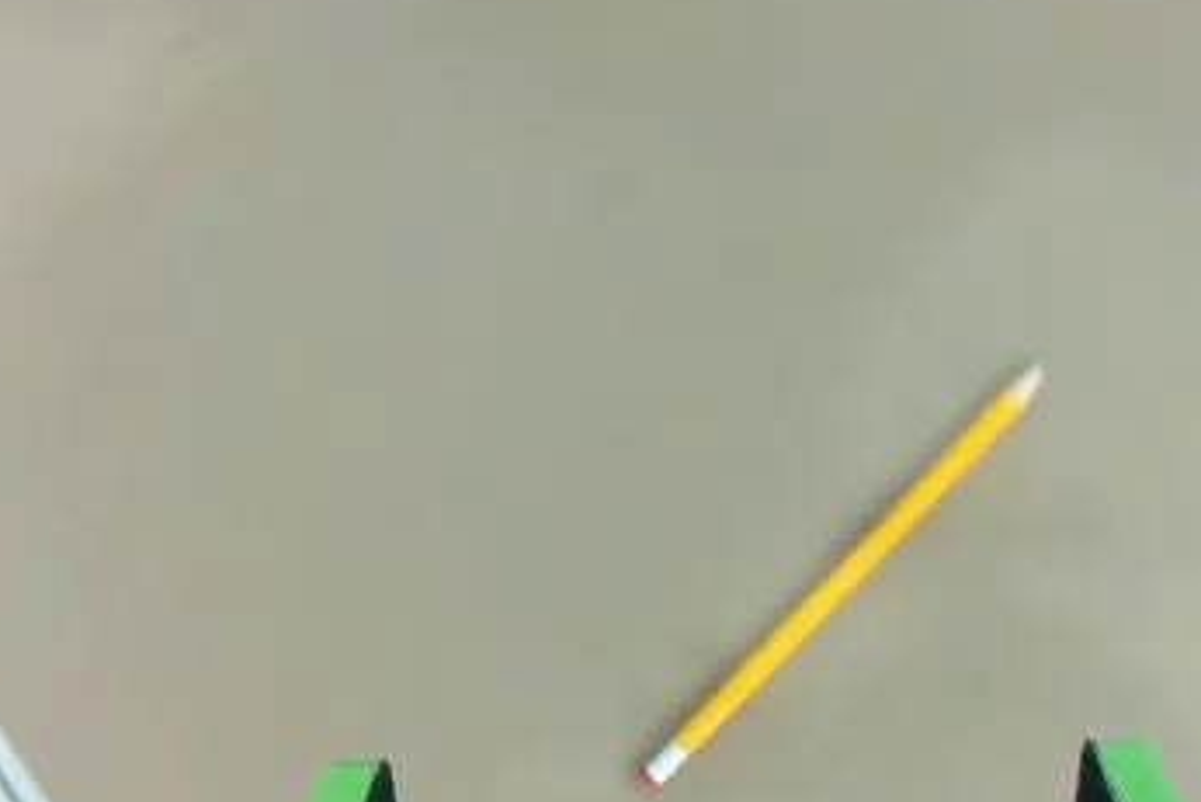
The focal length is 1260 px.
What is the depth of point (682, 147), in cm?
39.0
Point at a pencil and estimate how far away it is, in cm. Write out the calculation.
Position in the image: (1008, 407)
Opposite edges: (646, 783), (1040, 372)
Apparent span = √((1040 - 646)² + (783 - 372)²) = 569 px
True span ≈ 18.2 cm
Depth = focal length · true span / apparent span = 1260 · 18.2 / 569 = 40.3 cm
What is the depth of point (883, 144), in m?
0.39
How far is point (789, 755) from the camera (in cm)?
39.9
